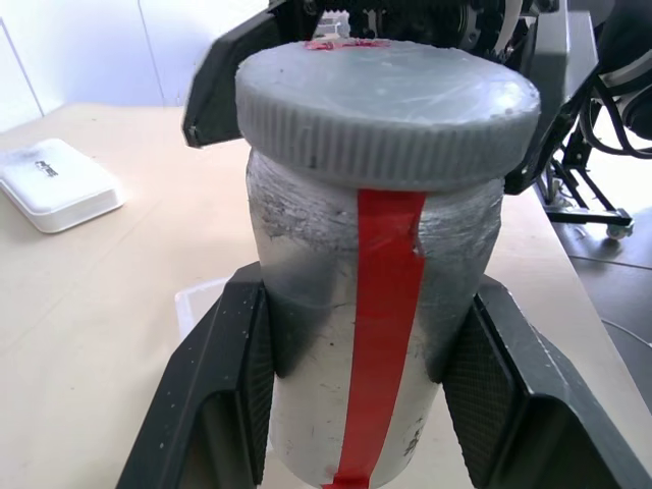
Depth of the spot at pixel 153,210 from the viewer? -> That's 40.4 centimetres.
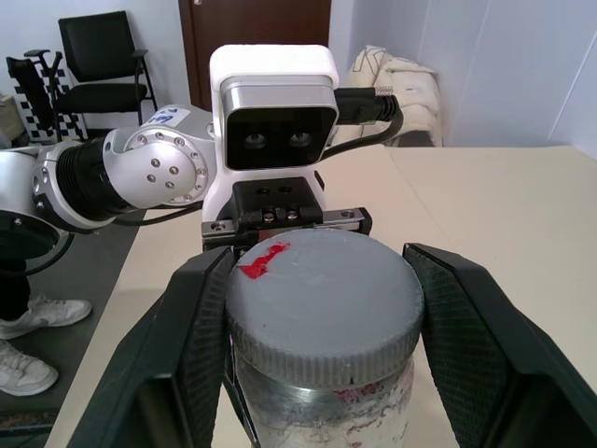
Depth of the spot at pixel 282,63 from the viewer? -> That's 12.9 centimetres.
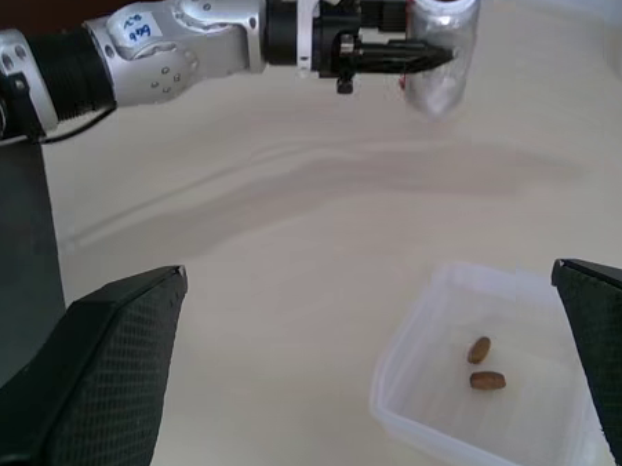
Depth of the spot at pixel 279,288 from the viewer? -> That's 37.7 centimetres.
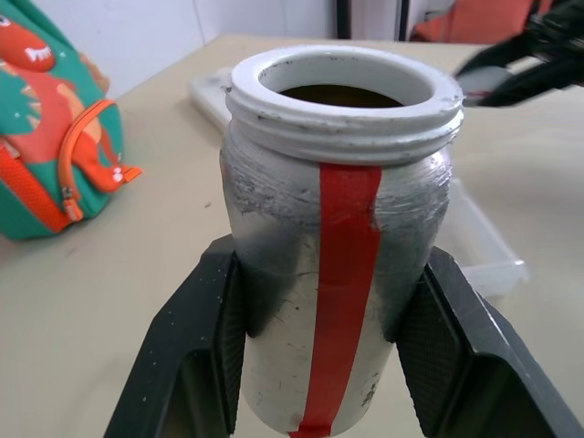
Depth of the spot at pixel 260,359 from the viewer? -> That's 8.6 centimetres.
